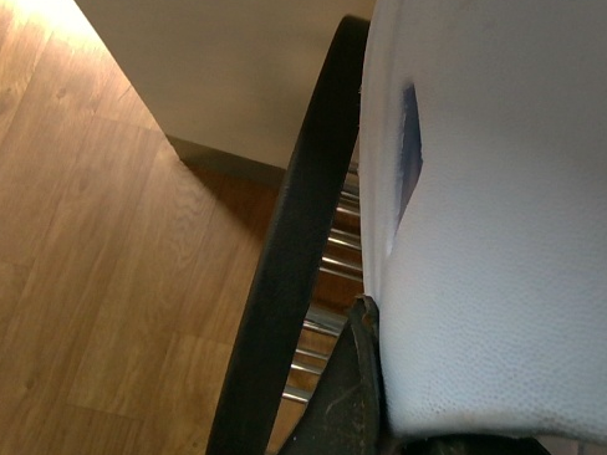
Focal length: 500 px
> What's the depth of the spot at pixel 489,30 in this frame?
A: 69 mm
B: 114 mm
A
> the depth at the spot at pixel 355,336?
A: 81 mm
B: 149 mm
A
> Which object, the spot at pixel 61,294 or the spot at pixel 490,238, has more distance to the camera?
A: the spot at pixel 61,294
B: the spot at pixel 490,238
A
